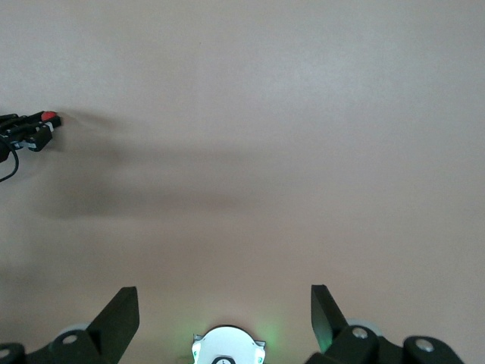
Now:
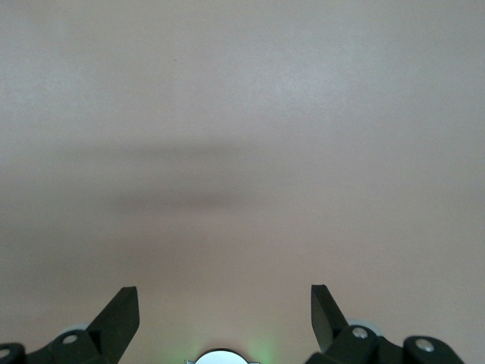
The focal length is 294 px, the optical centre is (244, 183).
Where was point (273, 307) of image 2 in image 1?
[281, 288]
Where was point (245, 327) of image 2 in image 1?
[252, 307]
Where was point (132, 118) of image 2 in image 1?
[158, 98]
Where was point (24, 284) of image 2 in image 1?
[48, 251]
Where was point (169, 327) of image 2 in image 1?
[180, 302]
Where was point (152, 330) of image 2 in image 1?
[164, 303]
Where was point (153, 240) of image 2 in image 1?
[170, 216]
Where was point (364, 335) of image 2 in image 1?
on the gripper
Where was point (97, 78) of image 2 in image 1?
[127, 58]
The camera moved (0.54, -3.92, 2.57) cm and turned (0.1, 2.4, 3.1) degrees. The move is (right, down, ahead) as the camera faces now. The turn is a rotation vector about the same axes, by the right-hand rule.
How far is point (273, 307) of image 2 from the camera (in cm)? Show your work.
Match in image 1: (281, 288)
Lens distortion: small
Without the rotation = (281, 288) rotated by (-0.1, -2.4, -3.1) degrees = (274, 286)
Disparity in y = 286 - 307 = -21 px
Pixels from centre = 286 - 183 = 103 px
Depth = (focal length * move down - pixels from centre * move ahead) / disparity = (294 * (-3.92) - 103 * 2.57) / (-21) = (-1152.48 - 264.71) / (-21) = -1417.19 / (-21) = 67.5 cm
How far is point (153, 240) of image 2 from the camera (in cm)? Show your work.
Match in image 1: (170, 216)
Lens distortion: small
Without the rotation = (170, 216) rotated by (-0.1, -2.4, -3.1) degrees = (159, 221)
Disparity in y = 221 - 240 = -19 px
Pixels from centre = 221 - 183 = 38 px
Depth = (focal length * move down - pixels from centre * move ahead) / disparity = (294 * (-3.92) - 38 * 2.57) / (-19) = (-1152.48 - 97.66) / (-19) = -1250.14 / (-19) = 65.8 cm
